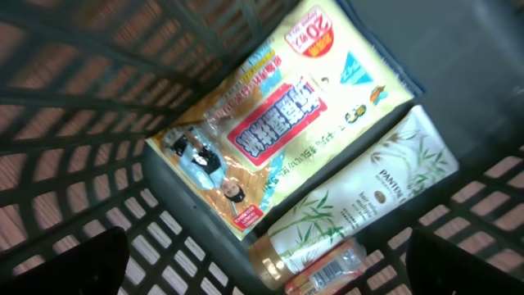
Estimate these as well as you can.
Check: the red label at pixel (250, 215) lies to the left of the end effector?
a: Yes
b: No
Answer: a: Yes
how far is the hand from the glossy snack packet at pixel (315, 87) at the finger tips
a: 10.4 in
b: 6.6 in
Answer: b: 6.6 in
What is the depth gap between the gripper fingertips and the red label at pixel (250, 215), along the approach direction only?
a: 5.3 in
b: 3.5 in
Answer: a: 5.3 in
